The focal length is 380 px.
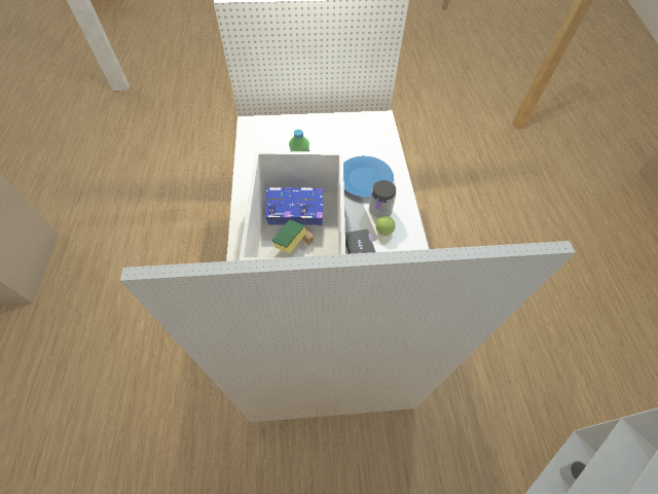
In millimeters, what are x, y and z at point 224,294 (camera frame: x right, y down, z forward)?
(-154, 71, 564)

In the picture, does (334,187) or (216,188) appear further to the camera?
(216,188)

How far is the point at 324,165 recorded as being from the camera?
1170 millimetres

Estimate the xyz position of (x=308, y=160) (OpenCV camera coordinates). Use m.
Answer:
(-0.060, -0.262, 1.152)

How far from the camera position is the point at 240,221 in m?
1.21

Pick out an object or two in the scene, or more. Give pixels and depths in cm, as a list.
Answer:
- box (294, 206): 114.4 cm
- sponge (289, 236): 109.5 cm
- plate (365, 174): 132.0 cm

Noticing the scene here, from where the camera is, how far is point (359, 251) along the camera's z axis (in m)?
1.12

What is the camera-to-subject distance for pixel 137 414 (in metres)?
1.45

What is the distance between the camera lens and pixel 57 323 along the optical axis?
5.394 ft

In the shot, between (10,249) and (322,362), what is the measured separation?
1499 mm

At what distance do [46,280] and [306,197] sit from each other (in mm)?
1403

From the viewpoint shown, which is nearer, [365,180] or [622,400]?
[365,180]

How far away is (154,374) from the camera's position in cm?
153.4

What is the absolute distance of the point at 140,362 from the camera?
1.56m

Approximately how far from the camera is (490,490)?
1.33 metres

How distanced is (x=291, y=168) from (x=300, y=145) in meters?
0.10

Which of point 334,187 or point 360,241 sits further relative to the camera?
point 334,187

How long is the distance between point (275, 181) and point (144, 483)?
1.14 metres
